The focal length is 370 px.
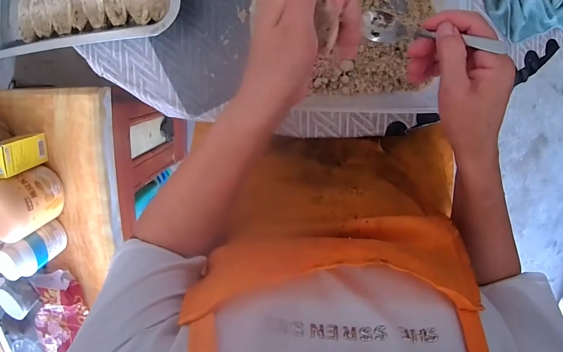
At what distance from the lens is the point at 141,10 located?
35.4cm

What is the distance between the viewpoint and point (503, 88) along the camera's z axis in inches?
9.07

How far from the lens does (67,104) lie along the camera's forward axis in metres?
0.552

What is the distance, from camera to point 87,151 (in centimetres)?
57.7

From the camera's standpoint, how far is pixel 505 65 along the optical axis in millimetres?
222

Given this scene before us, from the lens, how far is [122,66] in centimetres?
39.6

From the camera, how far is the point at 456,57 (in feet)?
0.767

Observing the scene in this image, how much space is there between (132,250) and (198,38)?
24.0cm

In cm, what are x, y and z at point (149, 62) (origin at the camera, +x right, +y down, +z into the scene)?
(-15.6, -13.1, 39.4)

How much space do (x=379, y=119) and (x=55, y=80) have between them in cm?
119.4

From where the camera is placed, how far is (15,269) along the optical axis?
48.1 cm

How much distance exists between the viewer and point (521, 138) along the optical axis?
105.9 cm

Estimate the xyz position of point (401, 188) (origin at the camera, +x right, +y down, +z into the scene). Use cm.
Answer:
(14.6, 1.7, 42.5)

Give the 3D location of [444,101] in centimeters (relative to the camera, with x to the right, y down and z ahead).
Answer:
(12.1, -5.2, 24.7)
